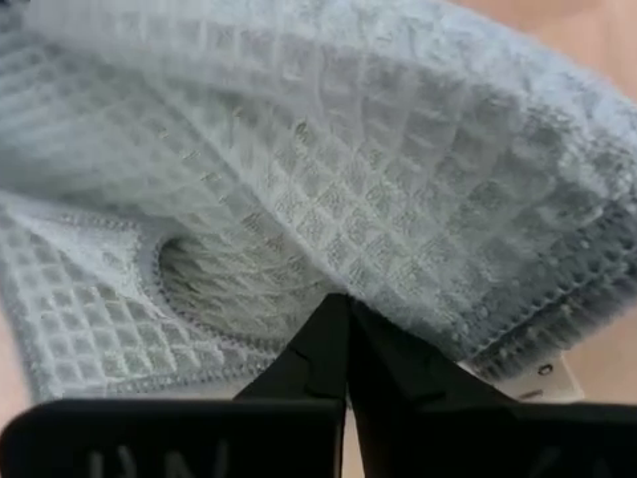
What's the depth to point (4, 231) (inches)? About 5.1 inches.
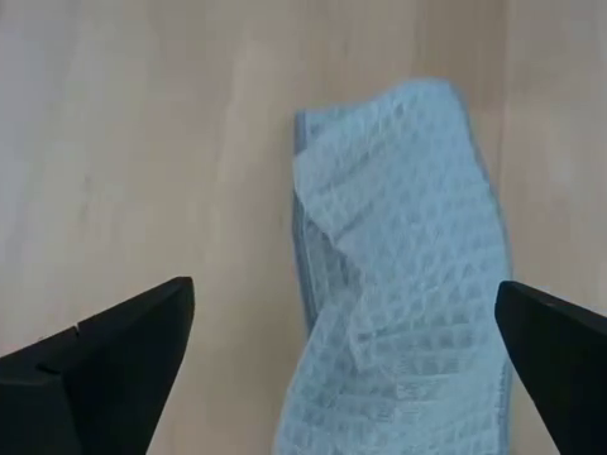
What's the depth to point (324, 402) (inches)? About 7.1 inches.
